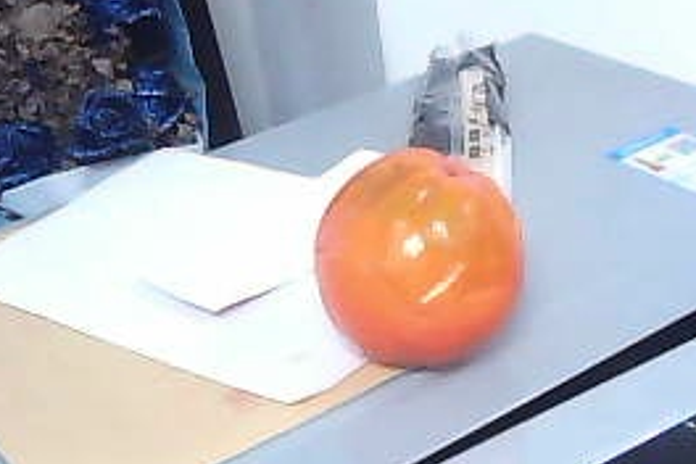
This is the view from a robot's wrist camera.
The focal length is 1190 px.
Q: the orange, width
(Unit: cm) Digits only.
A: 7.7
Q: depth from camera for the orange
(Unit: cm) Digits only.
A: 40.5
